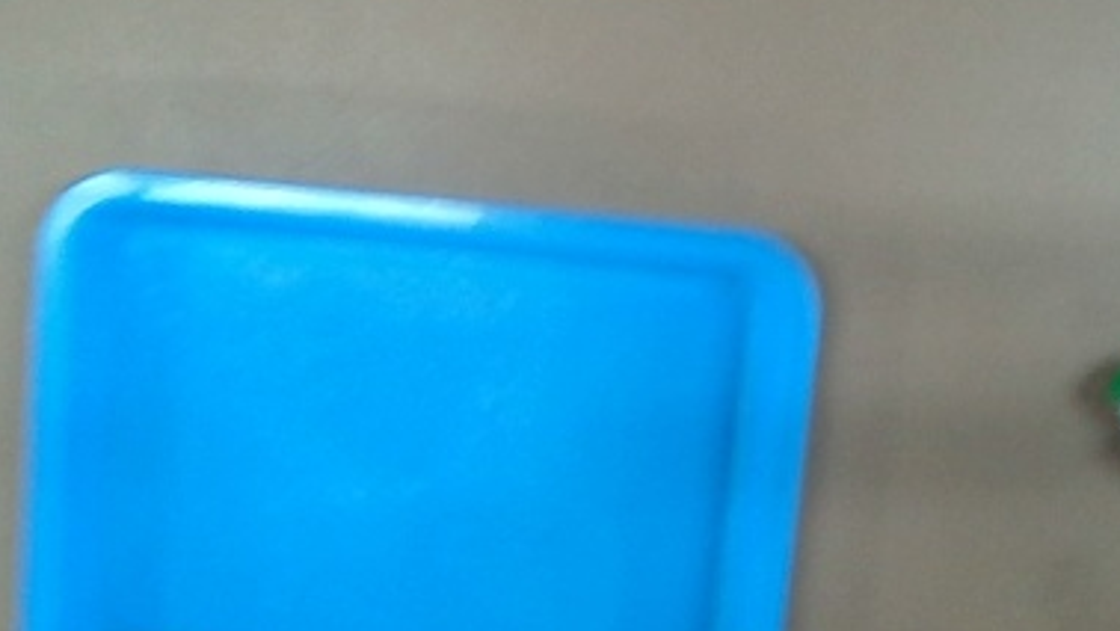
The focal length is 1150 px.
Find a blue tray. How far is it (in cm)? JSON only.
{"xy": [434, 472], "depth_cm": 51.9}
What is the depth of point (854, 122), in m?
0.501
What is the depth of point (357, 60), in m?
0.501
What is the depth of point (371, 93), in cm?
50.3
